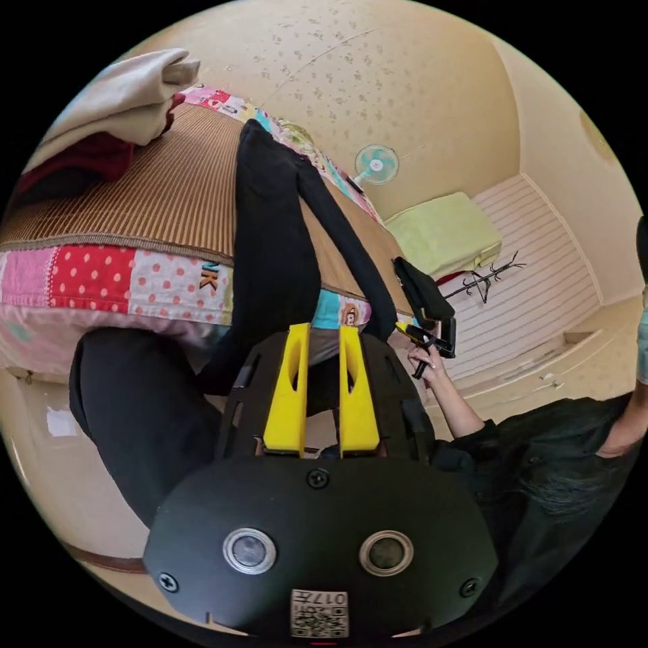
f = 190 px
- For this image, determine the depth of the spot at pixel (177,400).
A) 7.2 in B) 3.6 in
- A
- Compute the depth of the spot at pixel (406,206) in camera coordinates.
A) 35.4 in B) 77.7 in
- B
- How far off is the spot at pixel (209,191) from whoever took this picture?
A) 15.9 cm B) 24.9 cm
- B
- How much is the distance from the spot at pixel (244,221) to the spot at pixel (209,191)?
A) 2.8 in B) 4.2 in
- B
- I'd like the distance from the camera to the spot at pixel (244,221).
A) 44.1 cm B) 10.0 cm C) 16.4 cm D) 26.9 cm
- D
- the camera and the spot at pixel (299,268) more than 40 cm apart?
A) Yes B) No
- B
